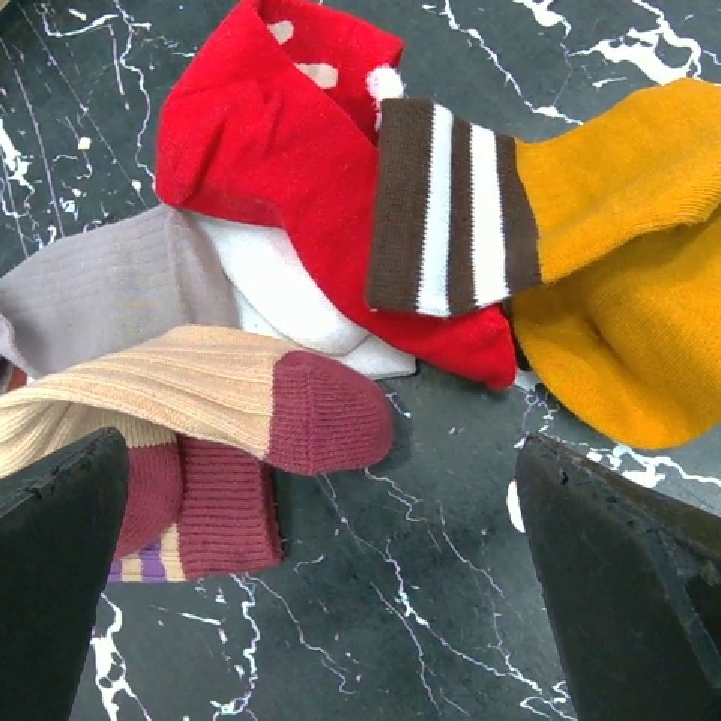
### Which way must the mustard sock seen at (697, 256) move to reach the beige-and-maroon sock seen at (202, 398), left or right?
Left

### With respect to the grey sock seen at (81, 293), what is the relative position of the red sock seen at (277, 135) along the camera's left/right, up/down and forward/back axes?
9.0cm to the right, 4.5cm up and 6.4cm back

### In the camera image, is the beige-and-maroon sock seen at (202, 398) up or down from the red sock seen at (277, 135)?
Down

